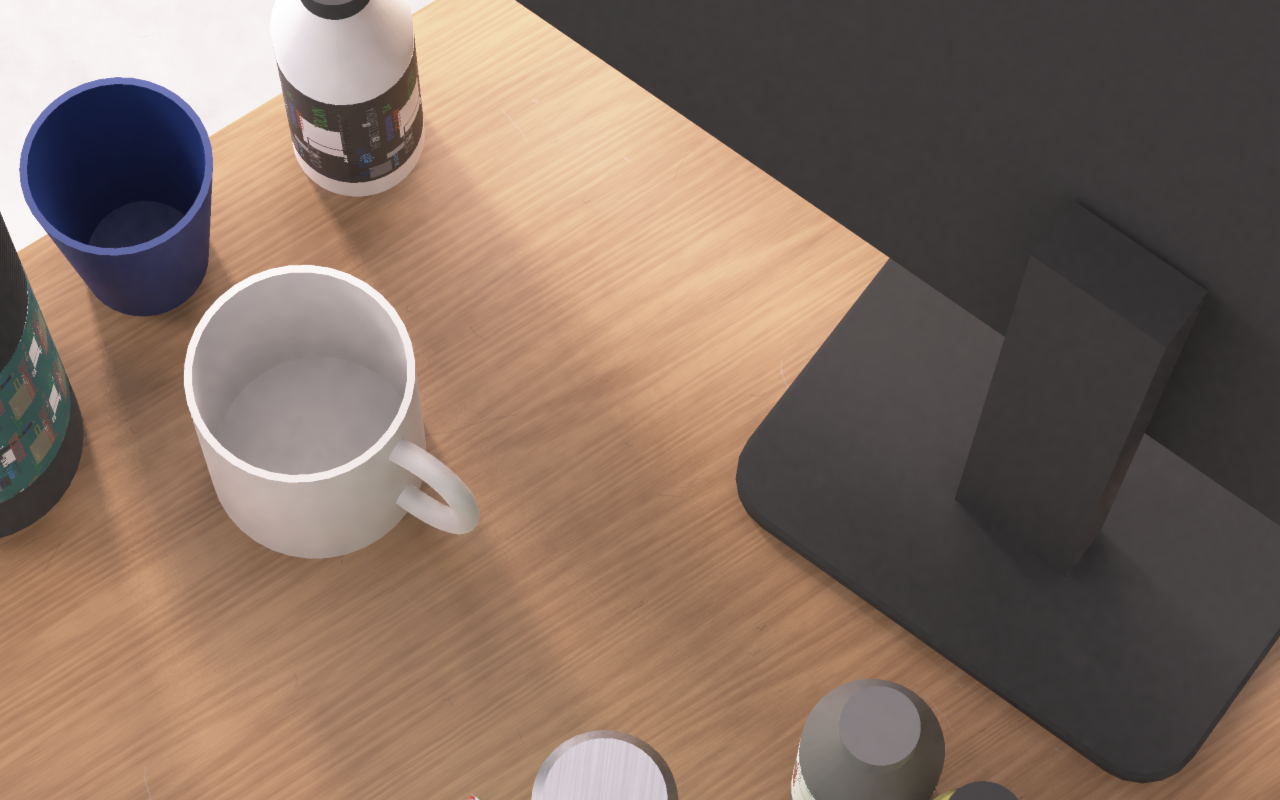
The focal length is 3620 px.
Please report the distance between the lens and pixel (269, 49).
Options: 3.0 ft | 7.8 ft | 4.8 ft | 12.6 ft
Answer:
7.8 ft
What's the distance to the bottle at pixel (869, 745) from the camera position?
Options: 7.0 ft | 4.4 ft | 2.7 ft | 11.2 ft
Answer:
4.4 ft
What's the camera depth reading for pixel (980, 585)?
Options: 2.9 ft | 4.8 ft | 7.9 ft
Answer:
4.8 ft
Can you tell how far the mug at pixel (312, 410) is from the camera?
Options: 2.6 ft | 4.9 ft | 9.1 ft
Answer:
4.9 ft
